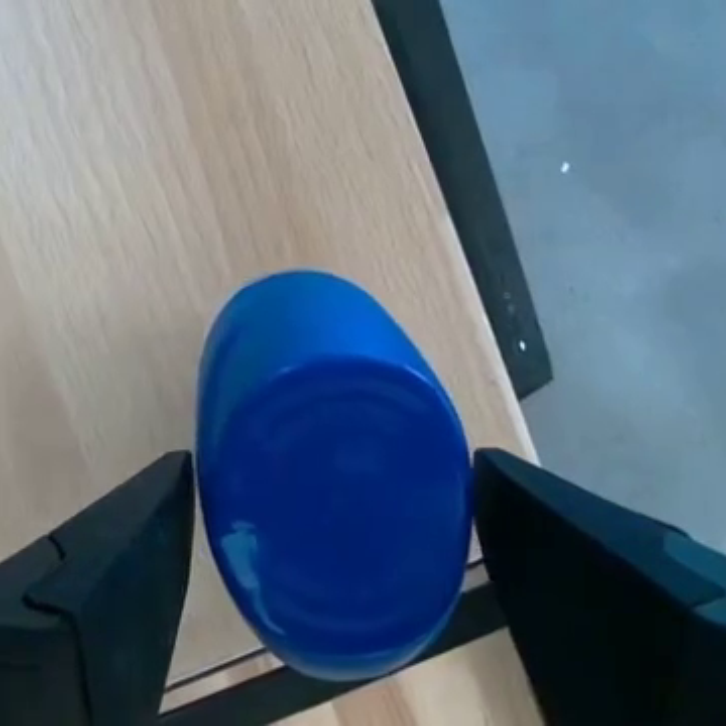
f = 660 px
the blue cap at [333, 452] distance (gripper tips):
2.3 centimetres
